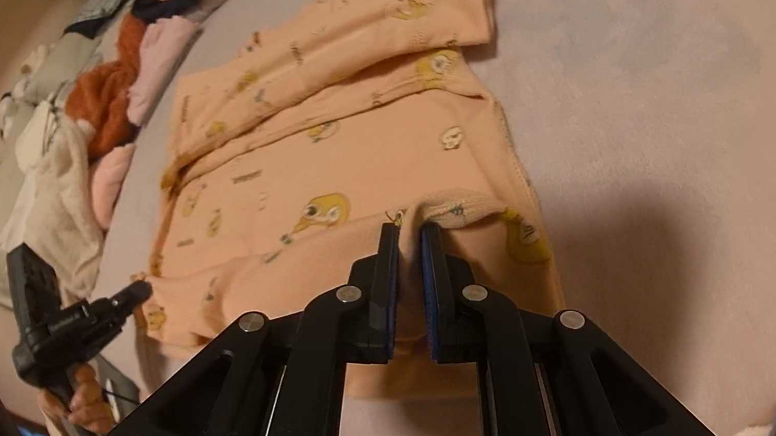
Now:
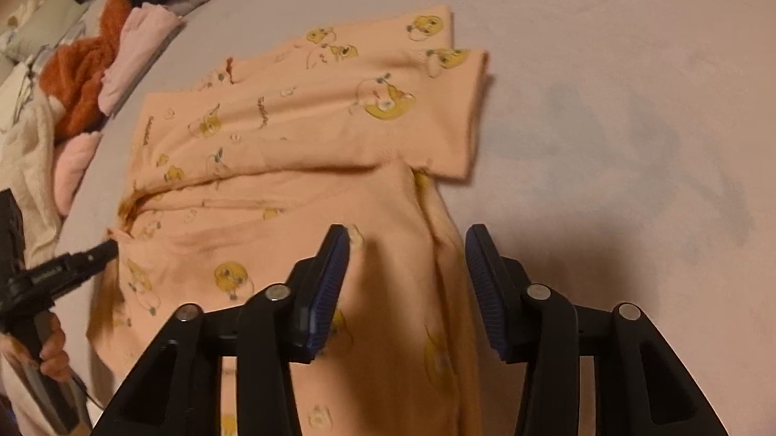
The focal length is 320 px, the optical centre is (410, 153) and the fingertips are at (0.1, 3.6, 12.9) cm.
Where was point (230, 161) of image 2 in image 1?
[271, 96]
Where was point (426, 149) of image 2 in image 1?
[450, 26]
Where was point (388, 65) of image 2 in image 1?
out of view
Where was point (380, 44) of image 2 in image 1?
out of view
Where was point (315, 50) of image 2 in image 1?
out of view
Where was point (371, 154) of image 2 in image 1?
[403, 39]
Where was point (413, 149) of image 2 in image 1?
[439, 28]
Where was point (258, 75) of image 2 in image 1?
[287, 32]
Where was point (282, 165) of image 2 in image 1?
[323, 80]
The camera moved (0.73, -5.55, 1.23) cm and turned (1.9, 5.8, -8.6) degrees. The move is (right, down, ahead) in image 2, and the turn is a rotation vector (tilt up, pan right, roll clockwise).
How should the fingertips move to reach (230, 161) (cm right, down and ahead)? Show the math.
Same point in image 1: (271, 96)
Lens distortion: too large to triangulate
Estimated depth ≈ 19.3 cm
Right of the camera ≈ -12.2 cm
Down from the camera ≈ 0.6 cm
Offset = (right, down, depth) − fingertips = (-12.2, 0.6, 19.3) − (0.1, 3.6, 12.9) = (-12.3, -3.0, 6.4) cm
Between the fingers? no
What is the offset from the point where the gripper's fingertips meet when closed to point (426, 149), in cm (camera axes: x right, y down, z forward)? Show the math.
Same point in image 1: (450, 26)
Lens distortion: small
Corrected for the turn = (450, 26) rotated by (-1.9, -5.8, 8.6) degrees = (435, 44)
Shift in y = 44 − 149 = -105 px
Pixels from centre = 44 − 153 = -109 px
Depth = (focal length × move down − pixels from centre × move ahead) ÷ shift = (320 × (-5.55) − (-109) × 1.23) ÷ (-105) = (-1776 − (-134.07)) ÷ (-105) = -1641.93 ÷ (-105) = 15.6 cm
Right of the camera = (x − centre x) × depth ÷ focal length = (426 − 410) × 15.6 ÷ 320 = 0.8 cm
Down from the camera = (y − centre y) × depth ÷ focal length = (149 − 153) × 15.6 ÷ 320 = -0.2 cm
Offset = (right, down, depth) − fingertips = (0.8, -0.2, 15.6) − (0.1, 3.6, 12.9) = (0.7, -3.8, 2.7) cm
Between the fingers? no
